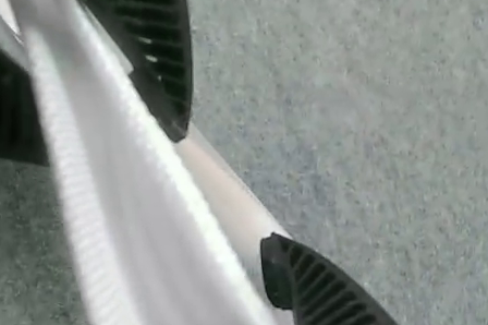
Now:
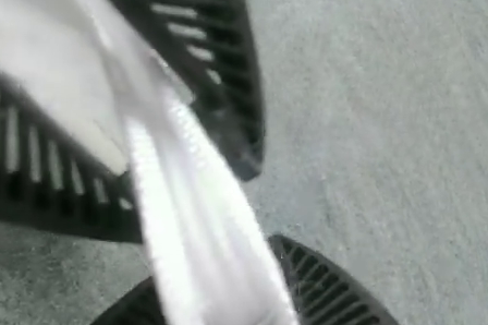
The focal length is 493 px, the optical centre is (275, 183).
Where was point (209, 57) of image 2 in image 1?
moved
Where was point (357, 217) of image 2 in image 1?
[345, 186]
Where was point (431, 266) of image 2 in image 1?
[416, 239]
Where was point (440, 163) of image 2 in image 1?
[432, 134]
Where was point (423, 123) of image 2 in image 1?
[417, 92]
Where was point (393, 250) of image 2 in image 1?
[379, 221]
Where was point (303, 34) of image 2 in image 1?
out of view
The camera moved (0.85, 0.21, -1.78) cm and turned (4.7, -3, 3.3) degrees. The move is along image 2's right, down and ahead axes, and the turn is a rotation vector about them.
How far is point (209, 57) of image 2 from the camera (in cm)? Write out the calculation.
Match in image 1: it moved, so can't triangulate
Depth ≈ 8.9 cm
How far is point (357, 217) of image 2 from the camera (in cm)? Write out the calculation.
Match in image 1: (345, 186)
Lens distortion: small
Without the rotation = (345, 186) rotated by (-4.7, 3, -3.3) degrees = (373, 222)
Shift in x = 373 − 357 = 16 px
Pixels from centre = 373 − 275 = 98 px
Depth = (focal length × move right − pixels from centre × move ahead) / shift = (493 × 0.85 − 98 × (-1.78)) / 16 = (419.05 − (-174.44)) / 16 = 593.49 / 16 = 37.1 cm
